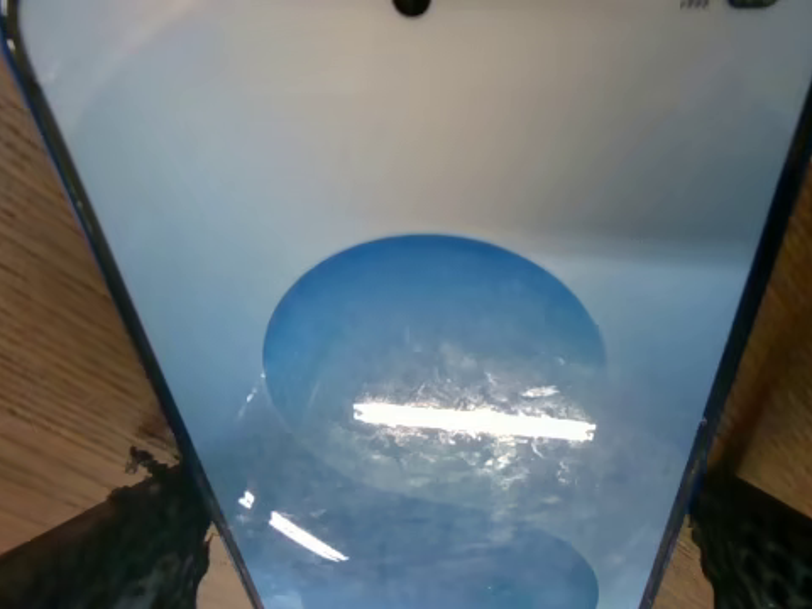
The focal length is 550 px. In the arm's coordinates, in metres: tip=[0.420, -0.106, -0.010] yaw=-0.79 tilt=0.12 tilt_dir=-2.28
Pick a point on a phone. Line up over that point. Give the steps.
Phone: at (432, 203)
Where the gripper would land: (459, 500)
Offset right in the picture ~ -0.004 m
Offset up in the picture ~ 0.056 m
Picture right, in the arm's axes = (cos(yaw), sin(yaw)) = (cos(-0.79), sin(-0.79)) = (0.704, -0.710)
Picture up, in the arm's axes = (-sin(yaw), cos(yaw)) = (0.710, 0.704)
Move = offset right * picture right + offset up * picture up = -0.004 * (0.704, -0.710) + 0.056 * (0.710, 0.704) = (0.037, 0.042) m
New position = tip + move = (0.420, -0.106) + (0.037, 0.042) = (0.457, -0.064) m
Length of the move = sqrt(0.037**2 + 0.042**2) = 0.056 m
Lined up already (within 0.02 m)? 0.056 >= 0.02, so no
